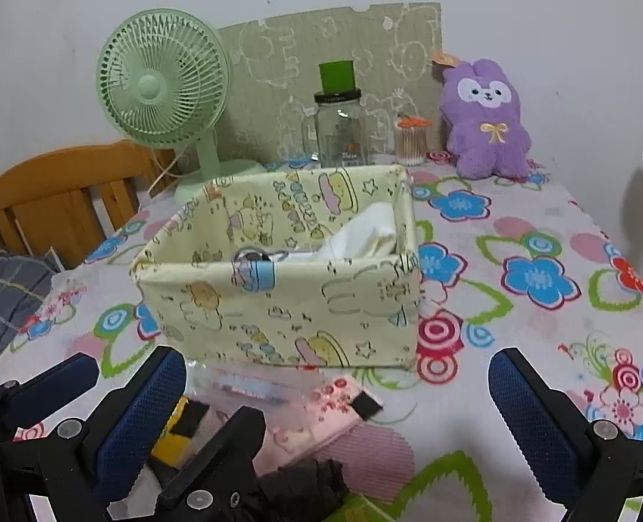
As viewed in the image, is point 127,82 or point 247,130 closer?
point 127,82

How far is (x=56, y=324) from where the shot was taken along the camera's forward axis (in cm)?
34.9

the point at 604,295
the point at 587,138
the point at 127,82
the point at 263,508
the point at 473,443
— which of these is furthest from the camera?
the point at 587,138

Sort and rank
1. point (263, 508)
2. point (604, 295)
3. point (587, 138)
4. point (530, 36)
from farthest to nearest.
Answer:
point (587, 138) → point (530, 36) → point (604, 295) → point (263, 508)

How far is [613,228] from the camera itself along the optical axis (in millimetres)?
658

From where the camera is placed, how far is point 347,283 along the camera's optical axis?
0.21 meters

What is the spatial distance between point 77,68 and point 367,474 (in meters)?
0.92

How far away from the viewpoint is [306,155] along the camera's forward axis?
0.69 meters

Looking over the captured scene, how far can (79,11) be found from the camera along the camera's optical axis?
1.779 feet

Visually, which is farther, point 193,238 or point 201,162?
point 201,162

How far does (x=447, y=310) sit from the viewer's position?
29.5 centimetres

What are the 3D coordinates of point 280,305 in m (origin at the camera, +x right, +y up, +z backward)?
(-0.026, -0.028, -0.228)

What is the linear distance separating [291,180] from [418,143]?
317mm

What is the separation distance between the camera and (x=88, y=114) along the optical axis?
2.247ft

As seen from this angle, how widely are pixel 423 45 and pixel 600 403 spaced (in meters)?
0.60

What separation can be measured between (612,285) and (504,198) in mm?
208

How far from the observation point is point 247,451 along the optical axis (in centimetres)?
10.2

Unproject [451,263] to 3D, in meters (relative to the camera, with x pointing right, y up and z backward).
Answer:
(0.128, -0.003, -0.348)

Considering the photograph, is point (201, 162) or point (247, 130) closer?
point (201, 162)

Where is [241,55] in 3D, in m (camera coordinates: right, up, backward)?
(-0.153, 0.382, -0.597)

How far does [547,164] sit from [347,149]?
1.390 ft

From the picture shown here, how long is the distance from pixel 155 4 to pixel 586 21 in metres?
0.84

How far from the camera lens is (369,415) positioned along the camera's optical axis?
21.7cm
